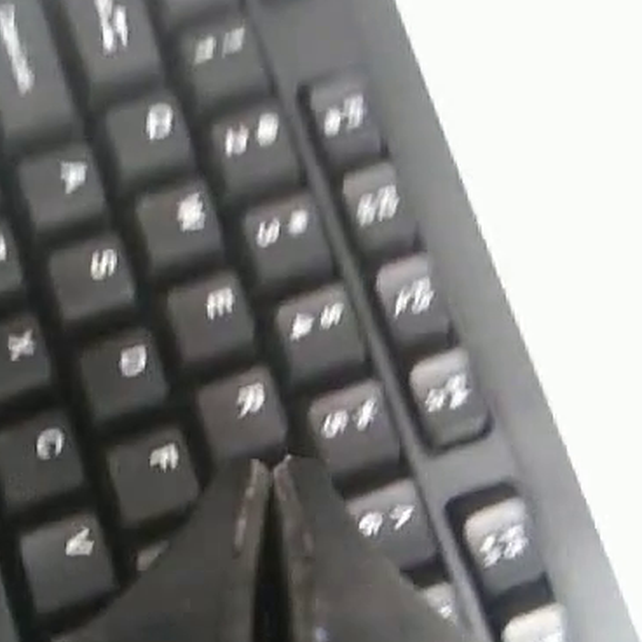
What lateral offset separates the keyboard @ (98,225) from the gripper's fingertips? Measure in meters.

left 0.032 m

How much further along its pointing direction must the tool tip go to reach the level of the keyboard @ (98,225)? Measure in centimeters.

roughly 6.2 cm

